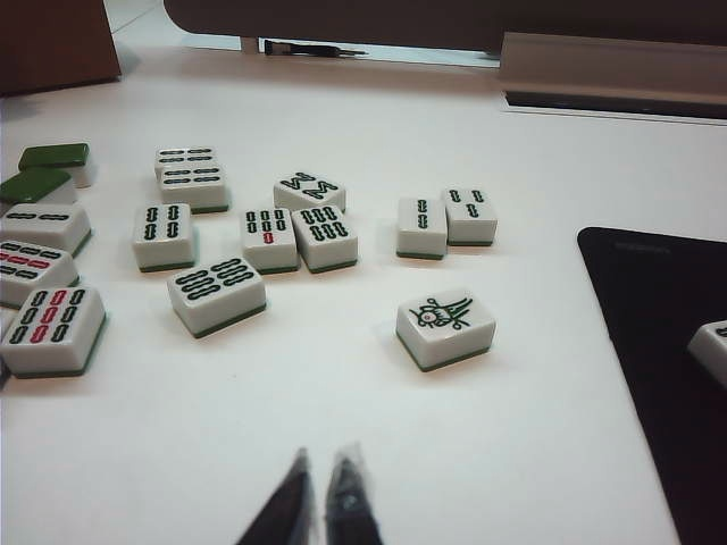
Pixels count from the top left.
the point at (632, 240) depth estimate	0.38m
farthest of the point at (239, 210) and the point at (223, 91)	the point at (223, 91)
depth of the point at (520, 227)	0.39m
measured distance the point at (88, 22) to the point at (632, 240)	0.58m
